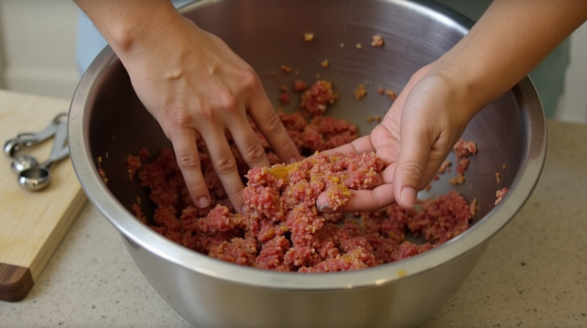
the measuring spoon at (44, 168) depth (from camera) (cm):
73.0
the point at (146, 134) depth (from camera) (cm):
69.6
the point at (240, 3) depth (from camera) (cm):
72.0
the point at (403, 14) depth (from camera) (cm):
71.7
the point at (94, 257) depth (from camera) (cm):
69.8
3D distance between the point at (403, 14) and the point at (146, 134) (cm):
23.1
